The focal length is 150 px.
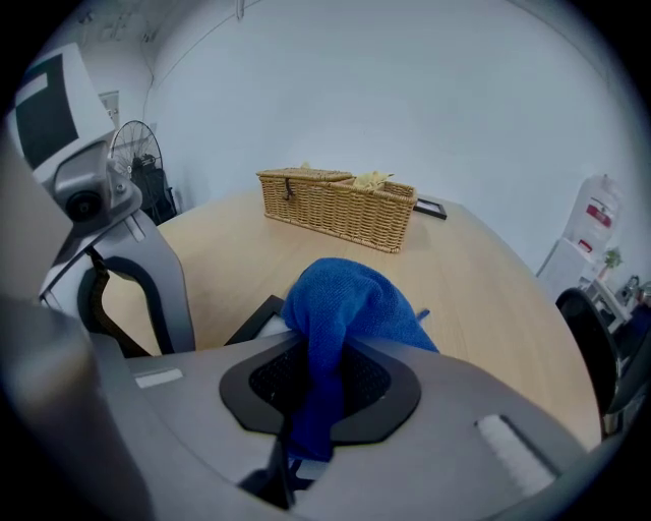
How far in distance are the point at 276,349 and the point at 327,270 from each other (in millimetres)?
57

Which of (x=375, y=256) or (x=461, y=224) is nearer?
(x=375, y=256)

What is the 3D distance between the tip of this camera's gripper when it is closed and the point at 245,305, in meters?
0.090

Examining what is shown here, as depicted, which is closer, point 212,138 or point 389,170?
point 389,170

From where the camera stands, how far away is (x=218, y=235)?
27.3 centimetres

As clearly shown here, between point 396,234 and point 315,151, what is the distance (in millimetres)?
765

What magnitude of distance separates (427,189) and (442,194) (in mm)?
86

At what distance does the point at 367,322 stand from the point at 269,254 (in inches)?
6.99

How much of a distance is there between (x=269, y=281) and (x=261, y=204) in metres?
0.332

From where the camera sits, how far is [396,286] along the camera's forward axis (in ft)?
0.590

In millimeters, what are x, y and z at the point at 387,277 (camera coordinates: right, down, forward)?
(80, 27, 193)

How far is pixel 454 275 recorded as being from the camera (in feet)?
0.644

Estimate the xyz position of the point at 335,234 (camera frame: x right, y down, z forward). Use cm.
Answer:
(1.7, -3.9, 27.1)

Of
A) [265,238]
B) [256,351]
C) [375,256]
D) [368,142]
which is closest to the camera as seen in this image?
[256,351]

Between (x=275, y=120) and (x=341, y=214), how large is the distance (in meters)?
0.897

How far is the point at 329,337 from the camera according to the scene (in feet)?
0.271

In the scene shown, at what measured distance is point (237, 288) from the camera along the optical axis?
0.168 meters

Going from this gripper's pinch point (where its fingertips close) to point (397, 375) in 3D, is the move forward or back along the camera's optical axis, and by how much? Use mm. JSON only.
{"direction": "back", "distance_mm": 56}

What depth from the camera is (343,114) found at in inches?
23.28

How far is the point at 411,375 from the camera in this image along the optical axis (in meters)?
0.048

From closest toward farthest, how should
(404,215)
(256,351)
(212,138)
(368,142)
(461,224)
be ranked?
1. (256,351)
2. (404,215)
3. (461,224)
4. (368,142)
5. (212,138)

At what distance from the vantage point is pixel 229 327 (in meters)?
0.127

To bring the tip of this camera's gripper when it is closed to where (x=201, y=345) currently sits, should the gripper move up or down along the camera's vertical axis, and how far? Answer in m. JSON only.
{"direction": "down", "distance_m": 0.030}

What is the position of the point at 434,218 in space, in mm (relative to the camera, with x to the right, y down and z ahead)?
(325, -114, 397)

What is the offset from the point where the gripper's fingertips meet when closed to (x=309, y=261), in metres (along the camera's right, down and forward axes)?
(-0.016, -0.047, 0.110)

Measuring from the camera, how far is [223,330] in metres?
0.124

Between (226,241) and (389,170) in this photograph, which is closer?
(226,241)
